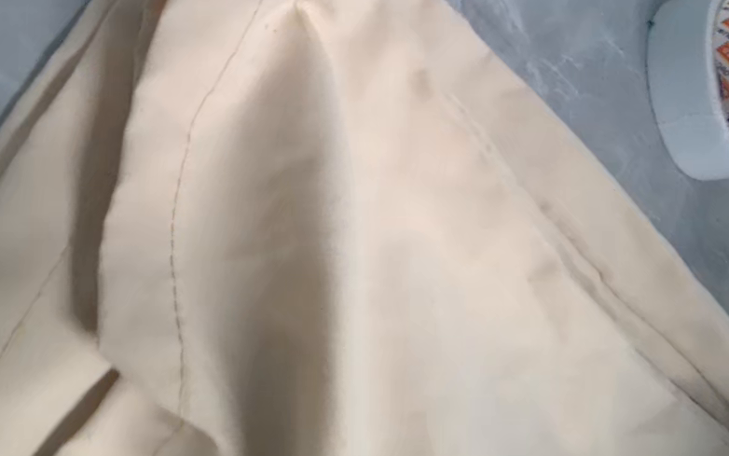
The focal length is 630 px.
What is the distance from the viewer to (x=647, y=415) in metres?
0.292

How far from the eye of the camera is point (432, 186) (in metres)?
0.211

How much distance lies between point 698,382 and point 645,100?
0.408 ft

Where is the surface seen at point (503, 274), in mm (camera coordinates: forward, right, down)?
(235, 41, 14)

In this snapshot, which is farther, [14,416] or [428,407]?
[428,407]

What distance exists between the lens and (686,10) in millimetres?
363

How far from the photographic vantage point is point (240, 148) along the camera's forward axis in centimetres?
15.4

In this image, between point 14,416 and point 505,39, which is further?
point 505,39

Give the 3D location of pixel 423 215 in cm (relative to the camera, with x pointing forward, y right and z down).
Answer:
(20.6, 1.5, -0.4)

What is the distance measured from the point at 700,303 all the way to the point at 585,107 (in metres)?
0.086

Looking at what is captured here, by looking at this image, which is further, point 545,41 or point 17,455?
point 545,41

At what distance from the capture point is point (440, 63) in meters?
0.231

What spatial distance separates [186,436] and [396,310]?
0.069m

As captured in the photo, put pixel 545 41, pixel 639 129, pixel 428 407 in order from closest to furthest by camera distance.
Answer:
pixel 428 407
pixel 545 41
pixel 639 129

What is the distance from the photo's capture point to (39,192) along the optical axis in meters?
0.134

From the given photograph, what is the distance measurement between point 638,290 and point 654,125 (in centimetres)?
10.2

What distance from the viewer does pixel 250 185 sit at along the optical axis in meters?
0.154

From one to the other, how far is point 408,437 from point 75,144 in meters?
0.119

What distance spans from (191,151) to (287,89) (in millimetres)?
29

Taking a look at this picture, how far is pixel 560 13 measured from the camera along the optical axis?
31.0cm

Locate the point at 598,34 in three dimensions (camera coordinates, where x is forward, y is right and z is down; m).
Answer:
(0.333, 0.100, -0.085)

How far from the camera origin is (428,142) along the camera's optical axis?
0.213 metres

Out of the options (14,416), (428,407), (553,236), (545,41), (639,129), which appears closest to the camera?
(14,416)
